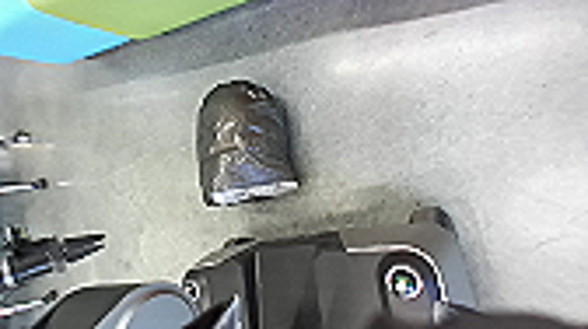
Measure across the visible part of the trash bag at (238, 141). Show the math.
Real span ≈ 24.1 cm
Edges: (199, 148), (289, 134)
Span in pixels = √((289 − 199)² + (148 − 134)²) = 91 px
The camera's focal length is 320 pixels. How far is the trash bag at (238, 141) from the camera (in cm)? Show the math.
Depth = focal length × real span ÷ span in pixels = 320 × 24.1 ÷ 91 = 84.7 cm
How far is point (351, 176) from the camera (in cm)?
85.1
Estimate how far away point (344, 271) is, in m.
0.582
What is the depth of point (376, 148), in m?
0.813
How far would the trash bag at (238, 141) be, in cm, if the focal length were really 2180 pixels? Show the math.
Depth = focal length × real span ÷ span in pixels = 2180 × 24.1 ÷ 91 = 577.3 cm
